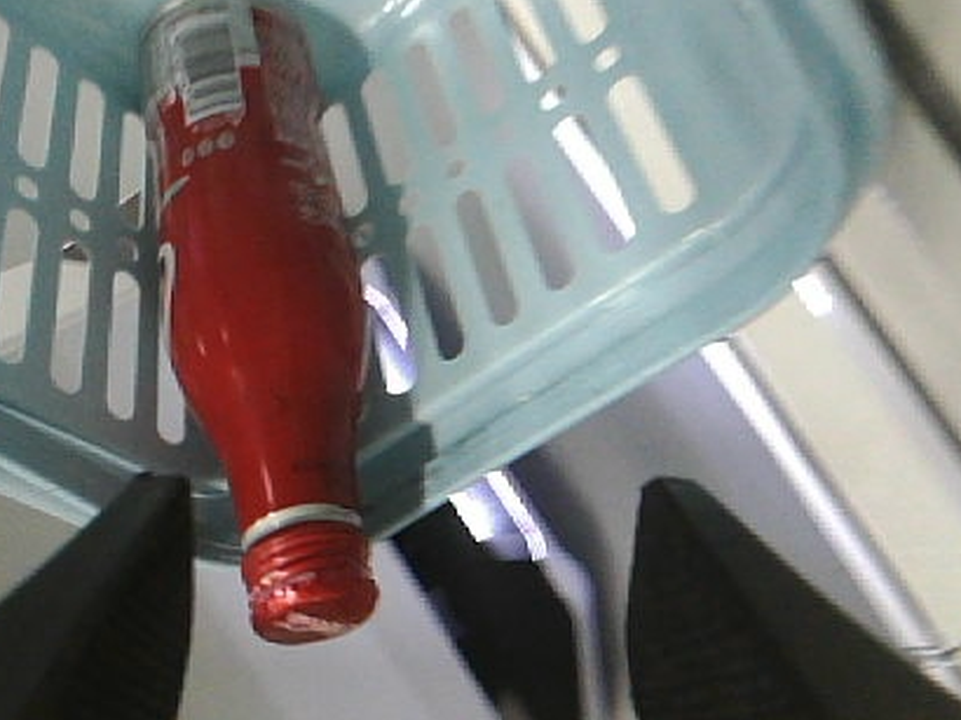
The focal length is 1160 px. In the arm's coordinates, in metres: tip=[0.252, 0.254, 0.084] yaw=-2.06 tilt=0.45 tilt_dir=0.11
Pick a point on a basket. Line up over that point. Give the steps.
Basket: at (598, 62)
Spot straight below the gripper: (576, 403)
Error right in the picture ≈ -0.001 m
Error up in the picture ≈ 0.085 m
Picture right, in the arm's axes = (cos(yaw), sin(yaw)) = (cos(-2.06), sin(-2.06)) = (-0.470, -0.883)
Picture up, in the arm's axes = (-sin(yaw), cos(yaw)) = (0.883, -0.470)
Move = error right × picture right + error up × picture up = -0.001 × (-0.470, -0.883) + 0.085 × (0.883, -0.470) = (0.076, -0.039) m
Goal = tip + move = (0.252, 0.254) + (0.076, -0.039) = (0.328, 0.215) m
Distance to move = √(0.076² + (-0.039)²) = 0.085 m
Already lined up (within 0.02 m)? 0.085 ≥ 0.02, so no
